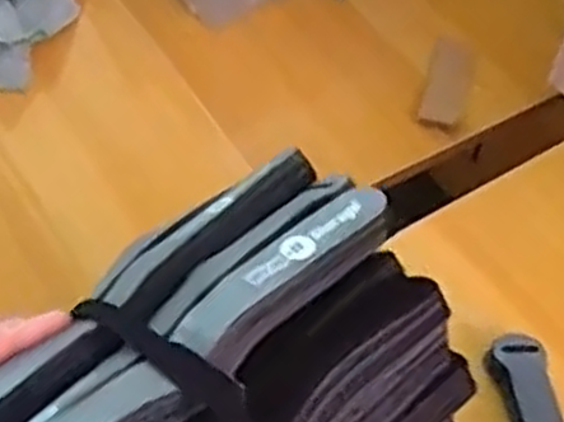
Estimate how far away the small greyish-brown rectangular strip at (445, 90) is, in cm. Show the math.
Edge pixels: (457, 40), (436, 127)
Real span ≈ 6.2 cm
Apparent span = sqrt((457 - 436)^2 + (127 - 40)^2) = 89 px
Focal length ≈ 930 px
Distance from the camera = focal length * real span / apparent span = 930 * 6.2 / 89 = 64.8 cm
